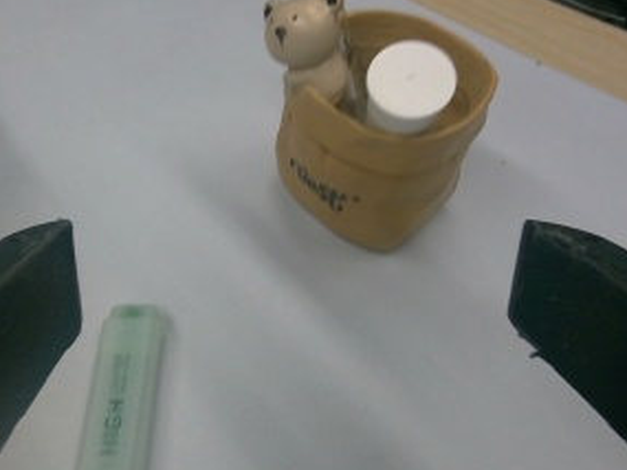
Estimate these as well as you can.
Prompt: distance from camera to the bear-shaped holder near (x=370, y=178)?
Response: I'd estimate 18 cm.

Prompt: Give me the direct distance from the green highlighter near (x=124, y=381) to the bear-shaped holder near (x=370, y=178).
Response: It's about 12 cm.

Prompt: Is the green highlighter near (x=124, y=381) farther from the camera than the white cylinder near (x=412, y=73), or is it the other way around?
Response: I think the green highlighter.

